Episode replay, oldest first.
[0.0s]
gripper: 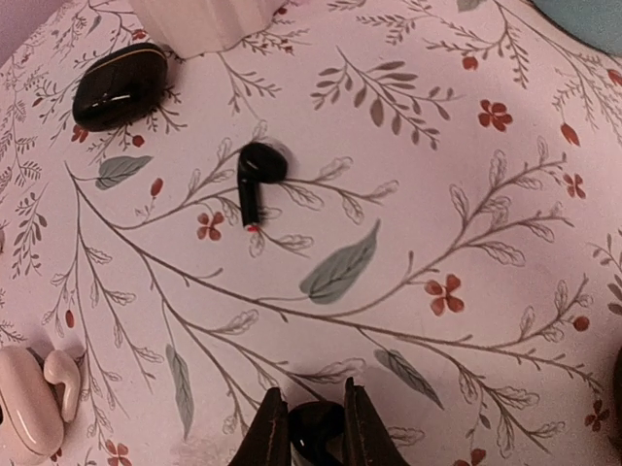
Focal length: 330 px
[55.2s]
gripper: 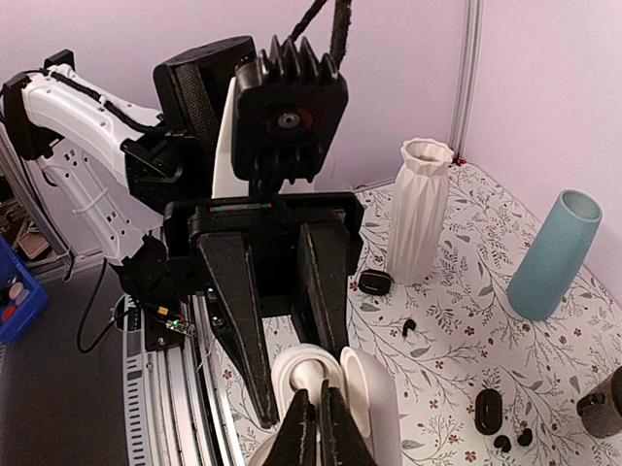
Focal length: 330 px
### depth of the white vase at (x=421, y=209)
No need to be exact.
43 centimetres

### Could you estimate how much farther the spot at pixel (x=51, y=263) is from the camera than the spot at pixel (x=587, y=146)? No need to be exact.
19 centimetres

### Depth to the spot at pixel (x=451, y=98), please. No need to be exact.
74 centimetres

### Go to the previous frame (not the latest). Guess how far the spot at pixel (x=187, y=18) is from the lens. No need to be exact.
13 centimetres

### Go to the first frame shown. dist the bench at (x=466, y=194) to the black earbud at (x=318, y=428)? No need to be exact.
9 centimetres

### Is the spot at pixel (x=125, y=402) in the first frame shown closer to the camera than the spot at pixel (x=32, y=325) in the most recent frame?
yes

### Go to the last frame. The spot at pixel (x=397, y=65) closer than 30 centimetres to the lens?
no

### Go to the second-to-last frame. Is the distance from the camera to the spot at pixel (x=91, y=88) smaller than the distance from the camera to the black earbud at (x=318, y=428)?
no

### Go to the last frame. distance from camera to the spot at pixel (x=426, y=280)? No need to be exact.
55 centimetres

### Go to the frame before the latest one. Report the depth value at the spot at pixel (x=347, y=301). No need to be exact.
11 centimetres

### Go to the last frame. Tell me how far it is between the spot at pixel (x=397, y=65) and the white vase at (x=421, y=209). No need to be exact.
39 centimetres

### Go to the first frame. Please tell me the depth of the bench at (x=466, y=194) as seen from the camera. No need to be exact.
11 centimetres

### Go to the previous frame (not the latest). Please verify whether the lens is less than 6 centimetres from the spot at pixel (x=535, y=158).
no

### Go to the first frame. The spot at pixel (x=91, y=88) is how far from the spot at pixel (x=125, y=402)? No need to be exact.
14 centimetres

